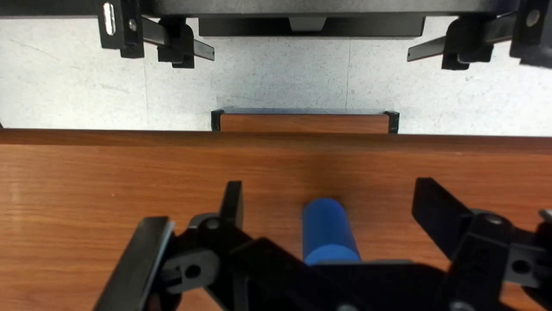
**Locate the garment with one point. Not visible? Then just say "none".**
none

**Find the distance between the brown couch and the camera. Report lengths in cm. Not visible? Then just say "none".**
none

